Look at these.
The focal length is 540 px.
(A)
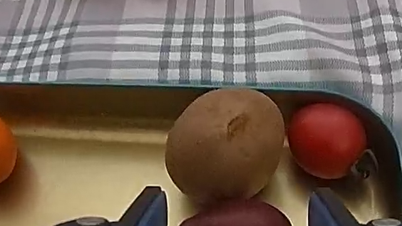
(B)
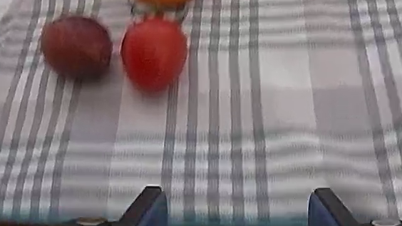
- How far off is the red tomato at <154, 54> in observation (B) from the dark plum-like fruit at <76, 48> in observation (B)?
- It comes to 4.4 cm.
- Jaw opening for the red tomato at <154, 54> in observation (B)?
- About 3.4 cm.
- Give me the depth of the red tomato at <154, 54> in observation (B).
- About 25.7 cm.
